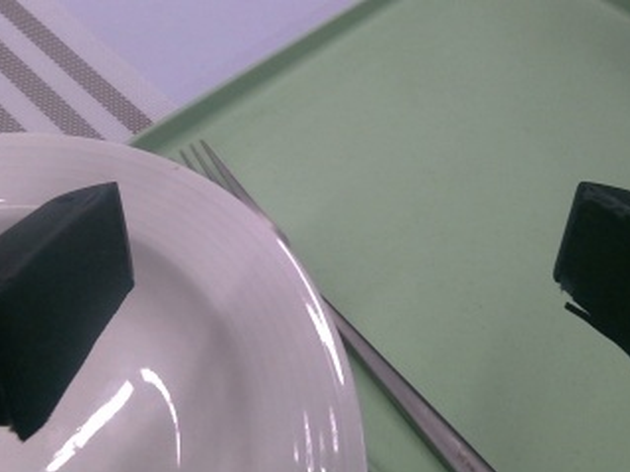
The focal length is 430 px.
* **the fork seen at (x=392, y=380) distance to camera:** 16.1 cm.
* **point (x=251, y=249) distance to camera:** 14.8 cm.
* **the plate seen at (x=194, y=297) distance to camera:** 14.6 cm.
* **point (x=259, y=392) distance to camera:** 13.1 cm.
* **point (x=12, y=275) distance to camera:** 5.7 cm.
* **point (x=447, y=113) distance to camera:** 23.6 cm.
